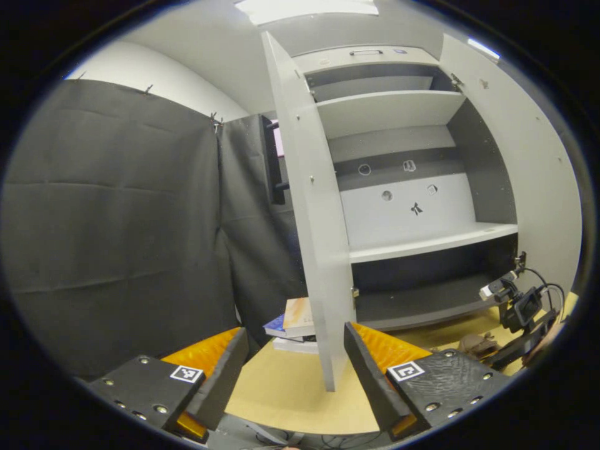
**Question:** Distance of the point at <184, 192> from the lens?
(A) 49.4 cm
(B) 174.1 cm
(C) 326.9 cm
(D) 92.7 cm
**Answer:** D

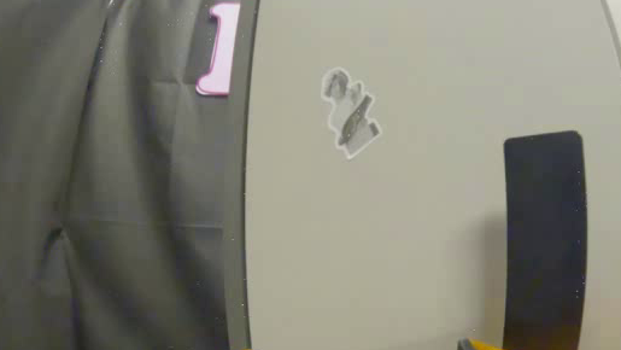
**Question:** Distance of the point at <100, 56> from the lens?
(A) 177.2 cm
(B) 309.9 cm
(C) 101.3 cm
(D) 57.9 cm
**Answer:** C

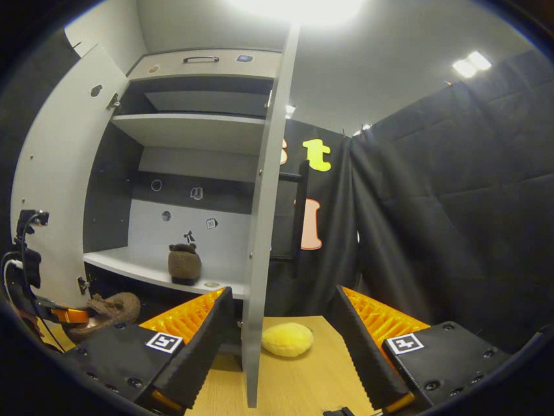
**Question:** Distance of the point at <346, 214> from the lens?
(A) 120.4 cm
(B) 58.2 cm
**Answer:** A

